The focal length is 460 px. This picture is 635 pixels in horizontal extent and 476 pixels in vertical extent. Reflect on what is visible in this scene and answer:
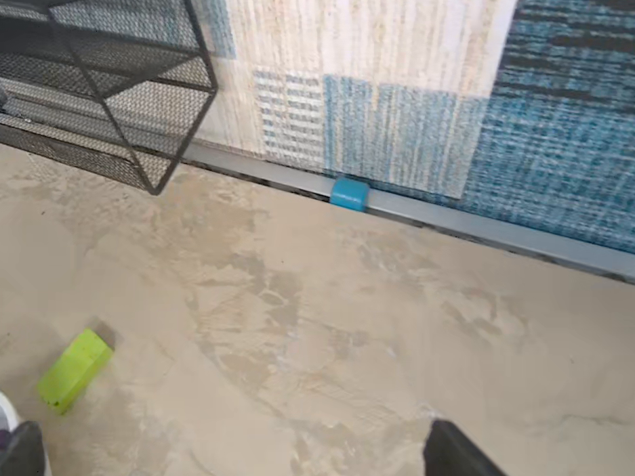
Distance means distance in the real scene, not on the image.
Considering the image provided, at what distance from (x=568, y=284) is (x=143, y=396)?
13.47 inches

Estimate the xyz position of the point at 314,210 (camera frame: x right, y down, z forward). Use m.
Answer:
(-0.007, -0.026, 0.442)

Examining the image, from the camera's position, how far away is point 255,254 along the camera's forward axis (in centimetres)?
42.1

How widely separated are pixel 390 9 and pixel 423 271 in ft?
0.64

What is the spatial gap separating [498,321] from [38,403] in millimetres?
373

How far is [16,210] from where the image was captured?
464 mm

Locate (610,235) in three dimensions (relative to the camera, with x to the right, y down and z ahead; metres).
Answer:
(0.234, -0.005, 0.428)

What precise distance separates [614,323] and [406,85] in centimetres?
21.9

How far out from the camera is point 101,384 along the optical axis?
0.37m

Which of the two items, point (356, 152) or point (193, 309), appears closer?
point (193, 309)

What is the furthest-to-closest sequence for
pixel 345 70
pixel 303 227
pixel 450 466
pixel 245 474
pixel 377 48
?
1. pixel 303 227
2. pixel 345 70
3. pixel 377 48
4. pixel 245 474
5. pixel 450 466

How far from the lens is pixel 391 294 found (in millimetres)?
397

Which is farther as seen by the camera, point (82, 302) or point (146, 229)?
point (146, 229)

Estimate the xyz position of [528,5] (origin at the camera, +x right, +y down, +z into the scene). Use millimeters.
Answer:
(128, -136, 302)

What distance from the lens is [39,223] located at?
0.45m

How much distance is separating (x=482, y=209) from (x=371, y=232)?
0.10m

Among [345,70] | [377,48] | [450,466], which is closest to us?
[450,466]

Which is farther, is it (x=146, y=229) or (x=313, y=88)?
(x=146, y=229)

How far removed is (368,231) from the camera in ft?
1.40

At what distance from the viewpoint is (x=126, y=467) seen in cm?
33.6

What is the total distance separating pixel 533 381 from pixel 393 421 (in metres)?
0.10

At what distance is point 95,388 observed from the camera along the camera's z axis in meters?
0.36

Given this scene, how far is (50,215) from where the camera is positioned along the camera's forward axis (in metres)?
0.46
